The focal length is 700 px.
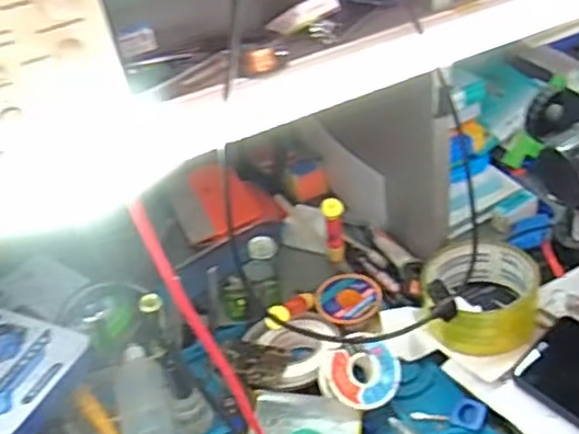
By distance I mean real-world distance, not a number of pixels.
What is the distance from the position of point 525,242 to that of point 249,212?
268mm

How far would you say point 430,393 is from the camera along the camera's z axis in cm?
53.7

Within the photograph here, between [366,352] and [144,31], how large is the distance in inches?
10.73

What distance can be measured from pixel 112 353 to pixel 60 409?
52mm

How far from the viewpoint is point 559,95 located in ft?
1.733

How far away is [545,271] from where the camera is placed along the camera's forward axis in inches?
22.96

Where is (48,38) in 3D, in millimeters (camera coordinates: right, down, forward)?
(-117, -88, 360)

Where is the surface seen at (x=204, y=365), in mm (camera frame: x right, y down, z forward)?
(-63, 115, 558)

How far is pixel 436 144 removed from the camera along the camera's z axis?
520mm

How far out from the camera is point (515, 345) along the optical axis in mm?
520

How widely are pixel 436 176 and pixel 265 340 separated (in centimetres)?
19.1

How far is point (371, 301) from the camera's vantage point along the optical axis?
1.903 ft

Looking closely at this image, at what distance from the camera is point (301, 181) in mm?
742

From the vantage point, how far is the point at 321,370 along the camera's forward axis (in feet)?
1.758

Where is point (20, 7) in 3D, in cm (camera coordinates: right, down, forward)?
(-12.5, -9.9, 34.6)

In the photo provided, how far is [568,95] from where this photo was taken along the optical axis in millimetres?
505
